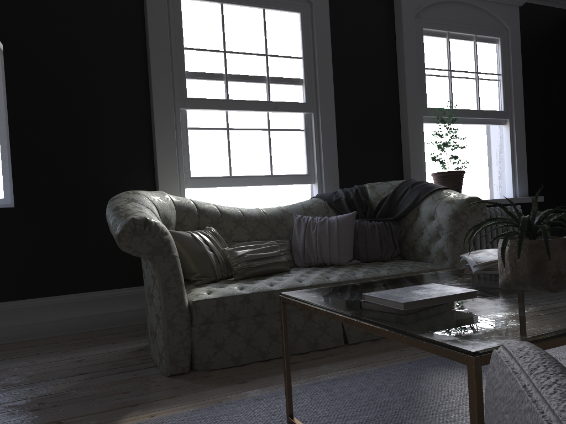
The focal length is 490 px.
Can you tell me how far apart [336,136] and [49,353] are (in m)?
3.38

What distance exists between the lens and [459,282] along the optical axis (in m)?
2.08

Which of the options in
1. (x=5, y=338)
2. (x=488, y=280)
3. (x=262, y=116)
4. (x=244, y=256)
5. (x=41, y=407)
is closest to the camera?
(x=488, y=280)

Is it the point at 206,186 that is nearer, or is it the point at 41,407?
the point at 41,407

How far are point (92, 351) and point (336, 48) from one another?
380cm

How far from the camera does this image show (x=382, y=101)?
5.47 meters

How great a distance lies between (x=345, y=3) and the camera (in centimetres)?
527

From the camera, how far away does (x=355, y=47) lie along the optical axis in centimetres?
532

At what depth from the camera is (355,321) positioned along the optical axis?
1569mm

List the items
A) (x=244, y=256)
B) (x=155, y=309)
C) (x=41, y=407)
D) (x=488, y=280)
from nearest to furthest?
(x=488, y=280)
(x=41, y=407)
(x=155, y=309)
(x=244, y=256)

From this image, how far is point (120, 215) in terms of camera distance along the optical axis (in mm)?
2884

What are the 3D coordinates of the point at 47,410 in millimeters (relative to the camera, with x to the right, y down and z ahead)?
(-1166, 937, 2430)

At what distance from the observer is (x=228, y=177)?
4655mm

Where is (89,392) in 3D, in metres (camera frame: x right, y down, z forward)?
(-1.04, 0.93, 2.65)

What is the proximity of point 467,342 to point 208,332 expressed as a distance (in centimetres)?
198

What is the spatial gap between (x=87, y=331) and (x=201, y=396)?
6.77 ft

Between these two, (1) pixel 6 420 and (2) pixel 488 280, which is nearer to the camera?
(2) pixel 488 280

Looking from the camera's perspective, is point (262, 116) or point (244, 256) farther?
point (262, 116)

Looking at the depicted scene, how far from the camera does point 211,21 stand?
4.57m

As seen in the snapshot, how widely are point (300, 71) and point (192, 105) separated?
3.97ft

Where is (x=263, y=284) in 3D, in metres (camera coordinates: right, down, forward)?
(-0.13, 0.41, 3.22)

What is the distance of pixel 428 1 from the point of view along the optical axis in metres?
5.56

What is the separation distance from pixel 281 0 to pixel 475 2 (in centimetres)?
258
